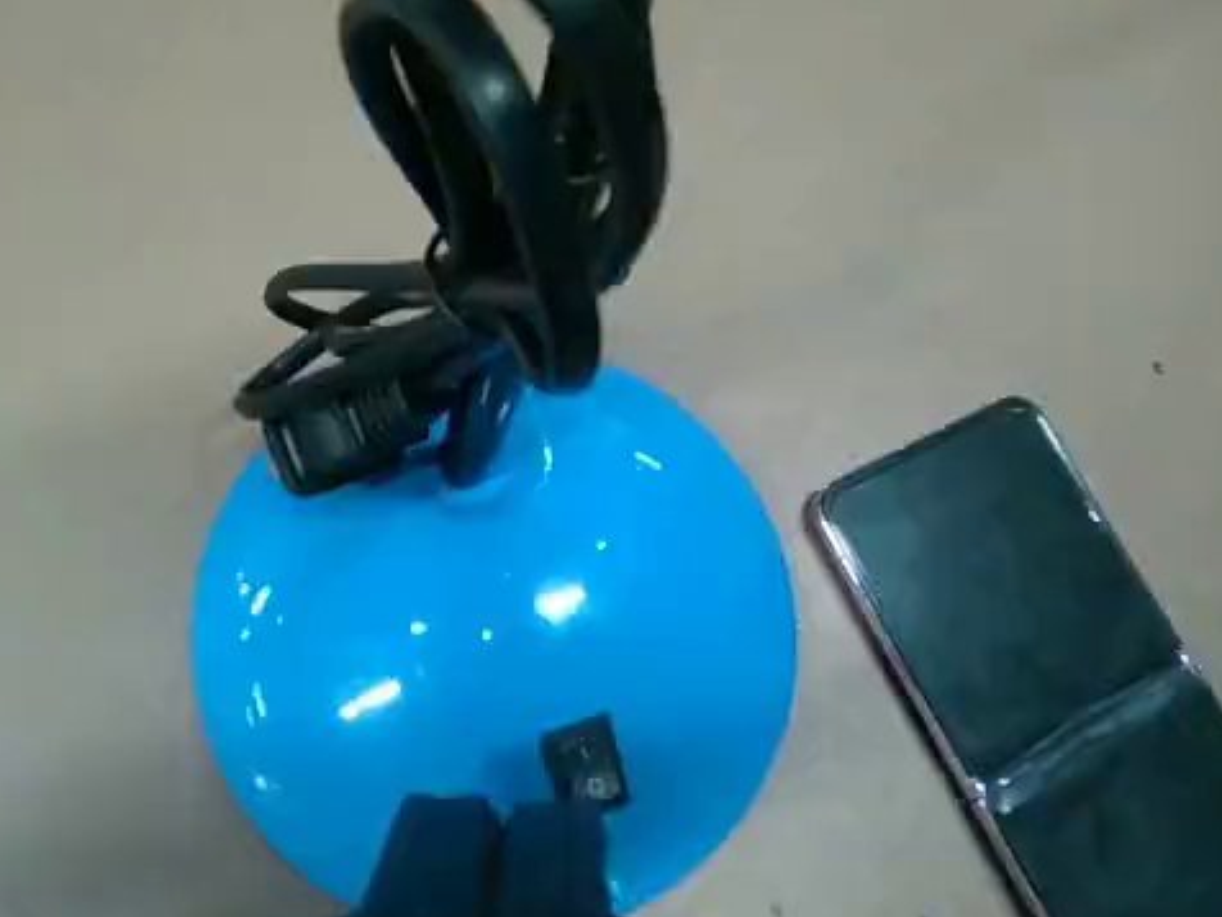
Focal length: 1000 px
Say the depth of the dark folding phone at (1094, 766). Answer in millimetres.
244mm.
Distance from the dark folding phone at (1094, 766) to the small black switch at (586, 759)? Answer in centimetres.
13.6cm.
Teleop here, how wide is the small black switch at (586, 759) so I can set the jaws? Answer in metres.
0.014m.
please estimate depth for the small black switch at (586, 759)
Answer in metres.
0.197m.
